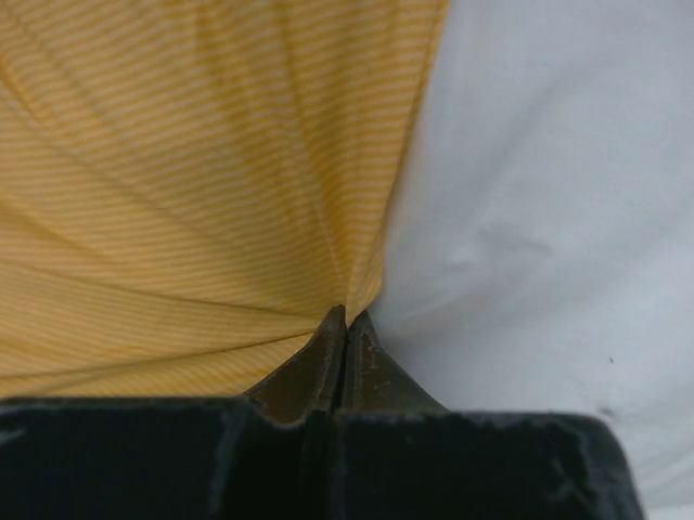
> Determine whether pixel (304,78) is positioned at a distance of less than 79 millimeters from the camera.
No.
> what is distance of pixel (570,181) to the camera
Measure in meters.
0.127 meters.
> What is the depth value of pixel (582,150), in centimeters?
12.4 centimeters.
